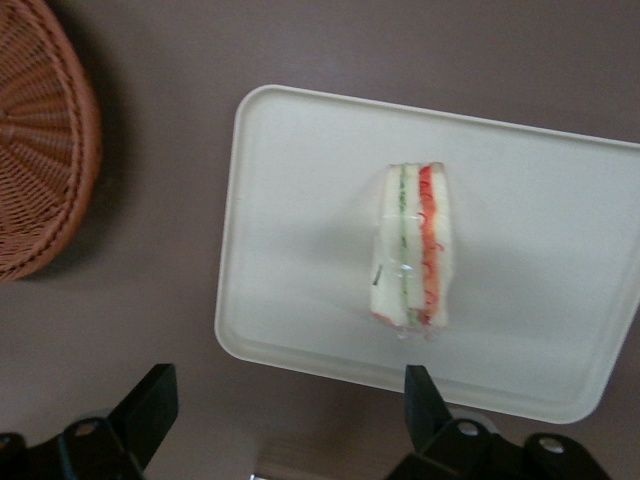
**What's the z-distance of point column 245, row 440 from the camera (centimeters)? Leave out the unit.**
43.3

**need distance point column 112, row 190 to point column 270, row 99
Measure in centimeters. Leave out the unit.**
18.0

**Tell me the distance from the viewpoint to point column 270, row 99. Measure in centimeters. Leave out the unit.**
34.1

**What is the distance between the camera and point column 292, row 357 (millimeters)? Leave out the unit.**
399

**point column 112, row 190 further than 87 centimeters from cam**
No

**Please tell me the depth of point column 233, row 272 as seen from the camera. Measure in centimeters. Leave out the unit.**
38.4

